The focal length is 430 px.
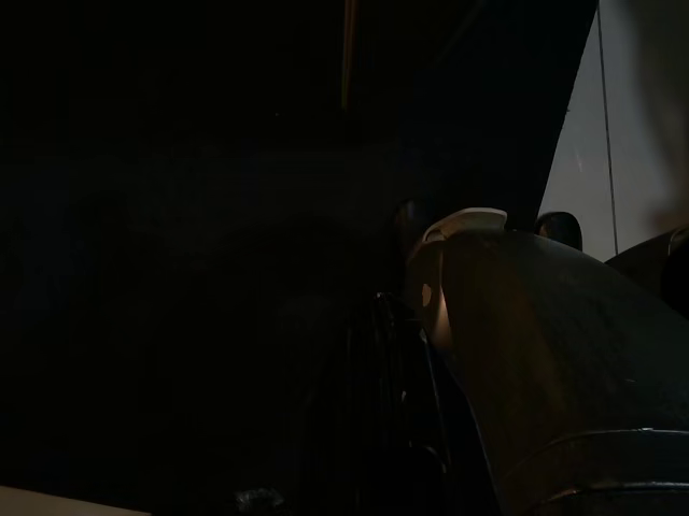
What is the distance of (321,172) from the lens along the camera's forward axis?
56.5cm

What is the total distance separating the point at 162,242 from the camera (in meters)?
0.569

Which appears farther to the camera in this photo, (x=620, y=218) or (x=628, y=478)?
(x=620, y=218)

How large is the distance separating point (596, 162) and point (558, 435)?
1.998 feet

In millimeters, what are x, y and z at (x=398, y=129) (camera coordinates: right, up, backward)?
(72, 169, -567)

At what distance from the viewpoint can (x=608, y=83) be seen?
1.908 feet

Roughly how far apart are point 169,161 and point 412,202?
1.049 feet

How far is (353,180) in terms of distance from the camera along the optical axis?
569mm

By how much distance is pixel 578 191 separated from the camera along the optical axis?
1.963ft

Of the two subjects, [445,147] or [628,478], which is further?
[445,147]

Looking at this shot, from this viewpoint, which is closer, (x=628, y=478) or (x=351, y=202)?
(x=628, y=478)

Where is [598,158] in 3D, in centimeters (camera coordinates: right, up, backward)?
(35.1, 13.8, -59.3)

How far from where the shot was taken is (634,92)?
1.915 ft

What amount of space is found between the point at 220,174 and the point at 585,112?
0.499 metres

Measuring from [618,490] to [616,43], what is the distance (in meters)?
0.674

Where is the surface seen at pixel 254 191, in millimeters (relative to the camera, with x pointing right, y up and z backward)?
(-117, 87, -565)

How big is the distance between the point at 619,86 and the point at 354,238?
0.416 meters

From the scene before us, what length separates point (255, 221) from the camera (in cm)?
57.1

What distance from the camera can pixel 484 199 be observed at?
0.591m

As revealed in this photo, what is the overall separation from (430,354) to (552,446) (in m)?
0.036

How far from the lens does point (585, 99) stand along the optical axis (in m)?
0.583
